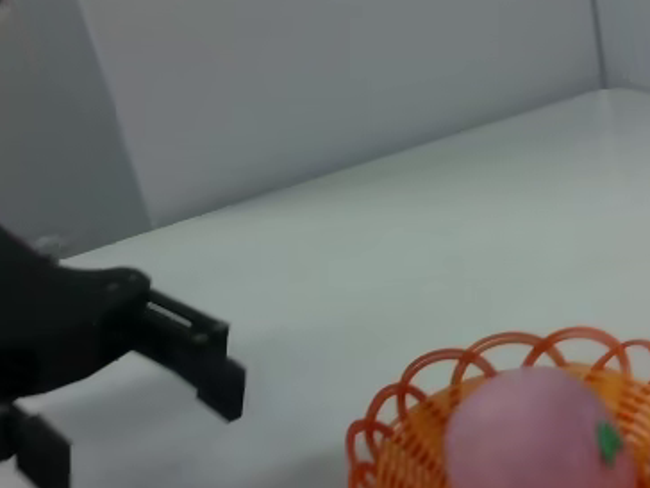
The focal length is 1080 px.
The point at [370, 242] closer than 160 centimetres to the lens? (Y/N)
Y
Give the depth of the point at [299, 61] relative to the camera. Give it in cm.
I'd say 84.9 centimetres.
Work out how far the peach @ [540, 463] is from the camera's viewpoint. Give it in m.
The depth is 0.327 metres.
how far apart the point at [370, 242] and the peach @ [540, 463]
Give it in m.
Close to 0.381 metres.
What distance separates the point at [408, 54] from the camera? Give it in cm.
87.2 centimetres.
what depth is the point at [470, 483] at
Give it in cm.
I'd estimate 33.7 centimetres.
